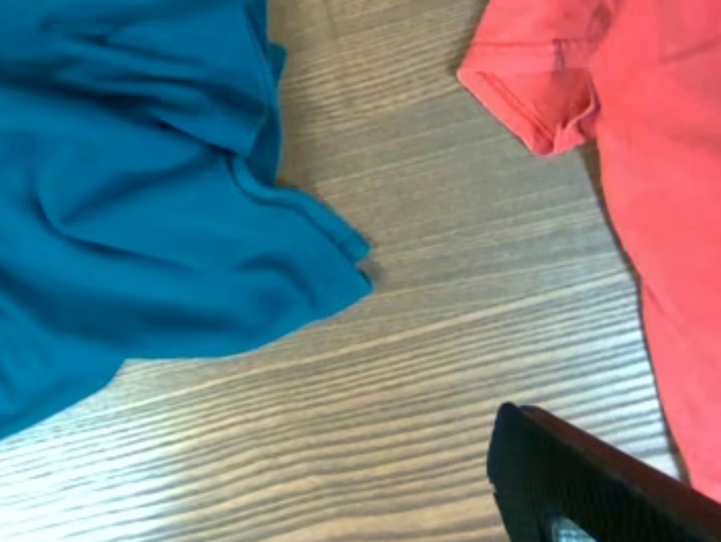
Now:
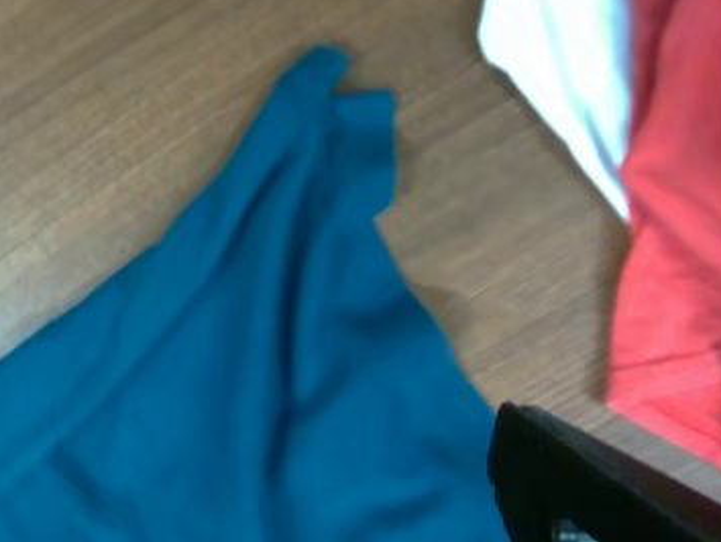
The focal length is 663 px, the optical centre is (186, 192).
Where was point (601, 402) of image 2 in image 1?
[454, 73]
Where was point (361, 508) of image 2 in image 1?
[236, 121]
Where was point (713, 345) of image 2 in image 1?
[555, 40]
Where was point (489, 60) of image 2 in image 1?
out of view
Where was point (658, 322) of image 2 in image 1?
[521, 14]
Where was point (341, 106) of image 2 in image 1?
out of view
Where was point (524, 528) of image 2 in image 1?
on the gripper
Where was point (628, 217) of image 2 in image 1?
out of view
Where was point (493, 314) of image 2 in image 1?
out of view
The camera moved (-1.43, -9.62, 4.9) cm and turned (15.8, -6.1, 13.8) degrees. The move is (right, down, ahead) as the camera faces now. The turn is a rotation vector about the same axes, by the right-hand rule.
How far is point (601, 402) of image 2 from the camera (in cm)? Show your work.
In image 1: (454, 73)
Lens distortion: small
Corrected for the turn = (454, 73) rotated by (-15.8, 6.1, -13.8) degrees = (516, 184)
Parallax in y = 184 − 402 = -218 px
Pixels from centre = 184 − 192 = -8 px
Depth = (focal length × move down − pixels from centre × move ahead) ÷ parallax = (663 × (-9.62) − (-8) × 4.9) ÷ (-218) = (-6378.06 − (-39.2)) ÷ (-218) = -6338.86 ÷ (-218) = 29.1 cm
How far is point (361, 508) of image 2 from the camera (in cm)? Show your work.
In image 1: (236, 121)
Lens distortion: small
Corrected for the turn = (236, 121) rotated by (-15.8, 6.1, -13.8) degrees = (312, 285)
Parallax in y = 285 − 508 = -223 px
Pixels from centre = 285 − 192 = 93 px
Depth = (focal length × move down − pixels from centre × move ahead) ÷ parallax = (663 × (-9.62) − 93 × 4.9) ÷ (-223) = (-6378.06 − 455.7) ÷ (-223) = -6833.76 ÷ (-223) = 30.6 cm
